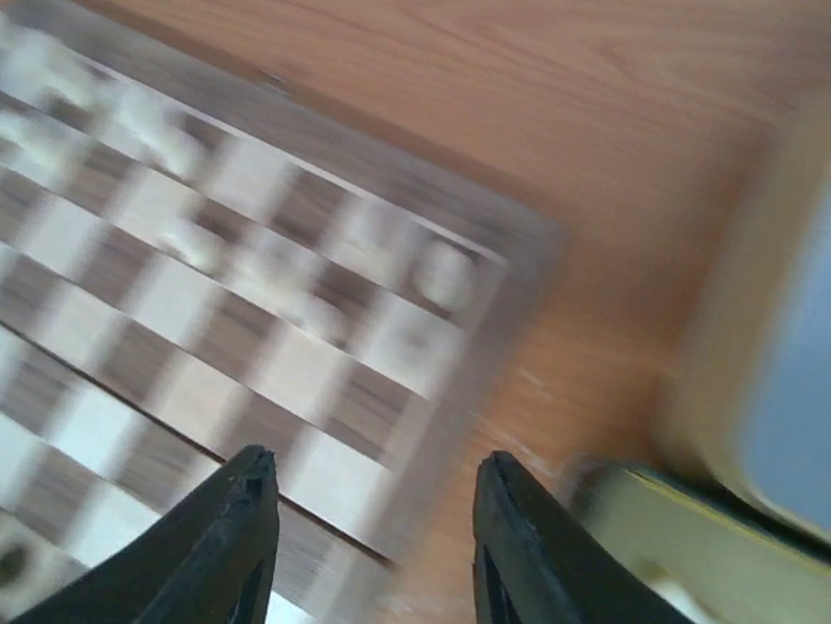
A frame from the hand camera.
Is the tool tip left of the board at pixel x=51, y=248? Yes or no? No
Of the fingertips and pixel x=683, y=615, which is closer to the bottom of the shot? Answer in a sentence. Pixel x=683, y=615 is closer to the bottom edge than the fingertips.
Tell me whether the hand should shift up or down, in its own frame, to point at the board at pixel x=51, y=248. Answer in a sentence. In gripper coordinates, the vertical direction toward the board at pixel x=51, y=248 is down.
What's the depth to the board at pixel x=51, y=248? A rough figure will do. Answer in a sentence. In camera coordinates, the board at pixel x=51, y=248 has a depth of 238 millimeters.
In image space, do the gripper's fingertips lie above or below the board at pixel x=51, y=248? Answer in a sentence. The gripper's fingertips appear below the board at pixel x=51, y=248 in the photo.
